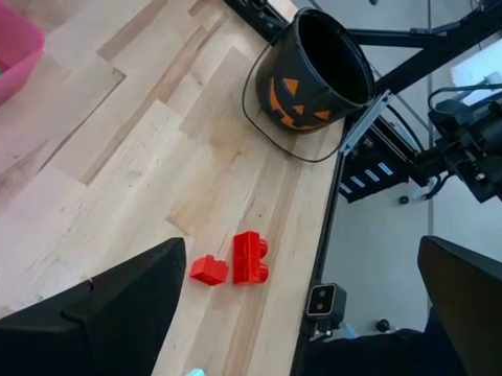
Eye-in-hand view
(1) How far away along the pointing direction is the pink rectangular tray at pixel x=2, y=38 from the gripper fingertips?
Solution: Looks like 25.8 cm.
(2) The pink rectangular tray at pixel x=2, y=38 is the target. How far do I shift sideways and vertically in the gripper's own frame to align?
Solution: Shift 27.4 cm to the left and 8.4 cm up.
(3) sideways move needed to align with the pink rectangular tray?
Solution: About 27.4 cm to the left.
